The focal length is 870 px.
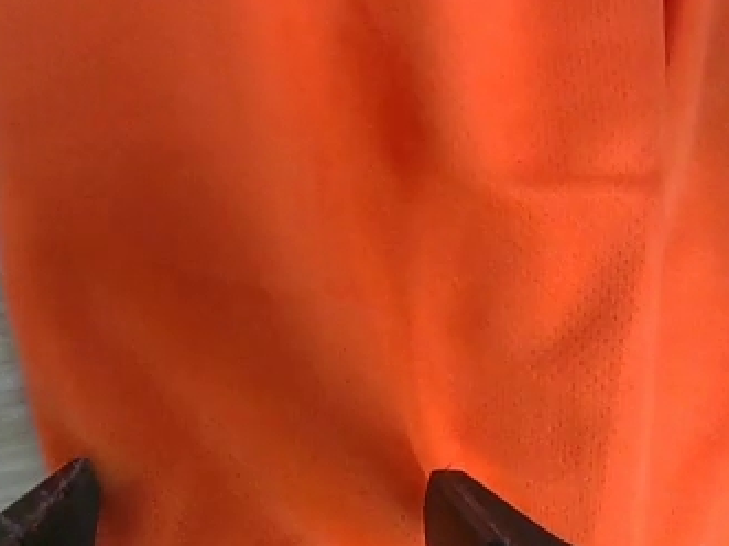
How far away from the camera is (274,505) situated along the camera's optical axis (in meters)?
0.153

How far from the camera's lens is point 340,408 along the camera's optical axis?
0.152 metres

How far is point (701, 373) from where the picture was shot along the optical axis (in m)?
0.182

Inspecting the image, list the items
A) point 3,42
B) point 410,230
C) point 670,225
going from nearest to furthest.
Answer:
point 3,42
point 410,230
point 670,225

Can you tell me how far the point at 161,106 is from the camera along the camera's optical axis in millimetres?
135

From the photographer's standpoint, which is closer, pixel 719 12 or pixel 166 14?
pixel 166 14

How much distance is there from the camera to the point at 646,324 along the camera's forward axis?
0.497 feet

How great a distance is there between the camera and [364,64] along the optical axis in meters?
0.143

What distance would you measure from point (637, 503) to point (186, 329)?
3.58 inches

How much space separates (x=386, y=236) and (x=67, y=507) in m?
0.068

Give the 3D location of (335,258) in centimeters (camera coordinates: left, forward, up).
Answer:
(0.5, 14.7, 0.2)

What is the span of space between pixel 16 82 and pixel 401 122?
6.0 cm

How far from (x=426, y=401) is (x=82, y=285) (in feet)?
0.208

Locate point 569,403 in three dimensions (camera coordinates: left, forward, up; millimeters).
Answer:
(-35, 151, -23)

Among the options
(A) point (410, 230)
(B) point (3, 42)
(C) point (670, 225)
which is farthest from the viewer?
(C) point (670, 225)

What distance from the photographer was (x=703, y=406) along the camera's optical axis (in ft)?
0.602

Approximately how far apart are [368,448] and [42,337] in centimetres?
6.0

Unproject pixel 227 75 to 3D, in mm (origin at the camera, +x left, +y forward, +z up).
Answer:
(21, 137, 30)

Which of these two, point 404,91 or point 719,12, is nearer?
point 404,91

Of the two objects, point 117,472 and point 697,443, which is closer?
point 117,472

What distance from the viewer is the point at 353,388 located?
152mm

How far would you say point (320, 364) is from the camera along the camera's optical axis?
0.149 m
